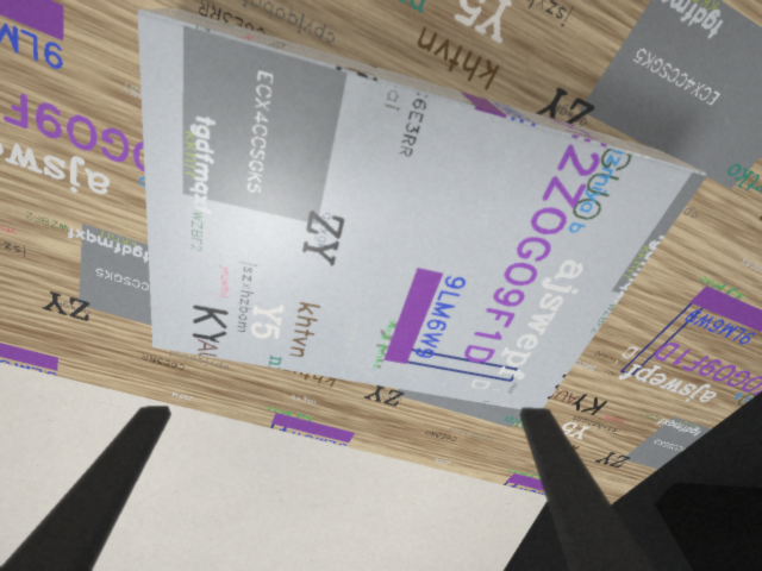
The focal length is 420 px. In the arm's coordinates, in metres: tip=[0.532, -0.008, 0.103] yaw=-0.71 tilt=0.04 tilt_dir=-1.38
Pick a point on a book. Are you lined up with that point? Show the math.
Book: pixel (381, 218)
Spot straight below the gripper: (355, 245)
Error right in the picture ≈ 0.012 m
Error up in the picture ≈ 0.013 m
Picture right, in the arm's axes = (cos(yaw), sin(yaw)) = (cos(-0.71), sin(-0.71)) = (0.758, -0.652)
Picture up, in the arm's axes = (-sin(yaw), cos(yaw)) = (0.652, 0.758)
Move = error right × picture right + error up × picture up = 0.012 × (0.758, -0.652) + 0.013 × (0.652, 0.758) = (0.018, 0.002) m
New position = tip + move = (0.532, -0.008) + (0.018, 0.002) = (0.550, -0.006) m
Distance to move = √(0.018² + 0.002²) = 0.018 m
Lined up (within 0.02 m)? 0.018 < 0.02, so yes
